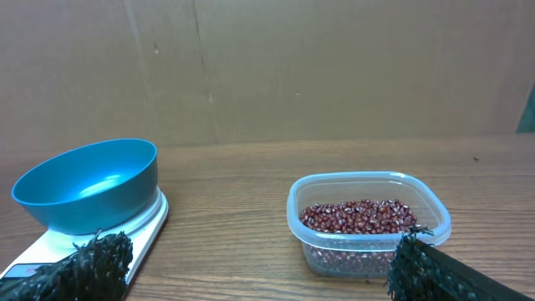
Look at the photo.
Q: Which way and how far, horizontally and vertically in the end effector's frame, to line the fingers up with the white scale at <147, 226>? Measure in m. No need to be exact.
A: Left 0.16 meters and down 0.17 meters
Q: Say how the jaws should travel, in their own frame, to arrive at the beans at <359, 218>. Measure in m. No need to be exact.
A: Right 0.10 meters, down 0.13 meters and forward 0.17 meters
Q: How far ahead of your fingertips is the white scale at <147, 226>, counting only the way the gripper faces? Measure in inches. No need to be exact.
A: 8 inches
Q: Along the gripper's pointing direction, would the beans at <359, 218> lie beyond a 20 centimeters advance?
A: Nope
